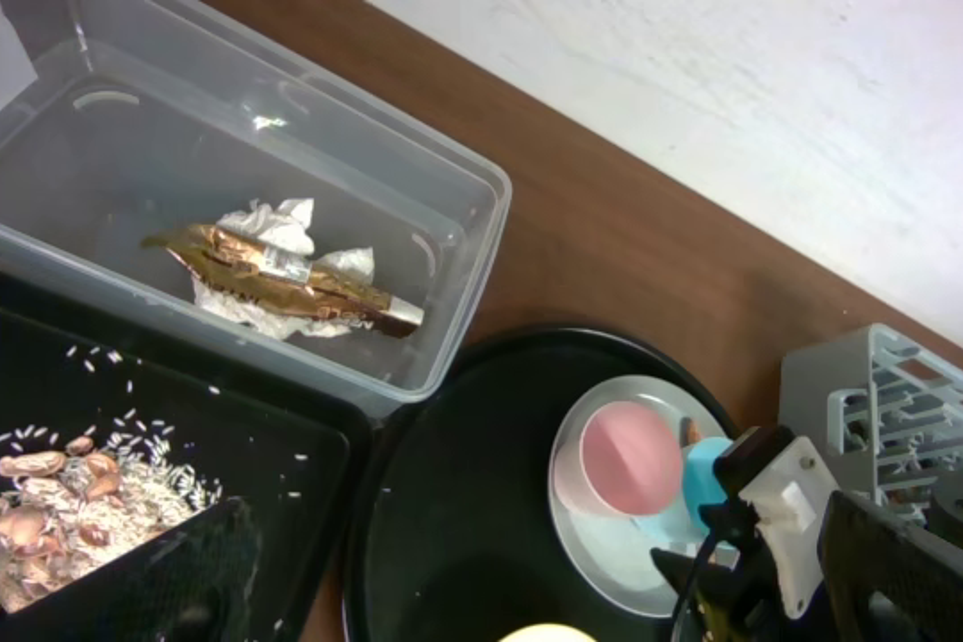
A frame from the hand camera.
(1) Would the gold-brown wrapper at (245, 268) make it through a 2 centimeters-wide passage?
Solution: no
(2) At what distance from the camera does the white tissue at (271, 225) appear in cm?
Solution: 38.1
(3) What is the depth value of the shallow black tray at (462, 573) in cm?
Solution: 40.6
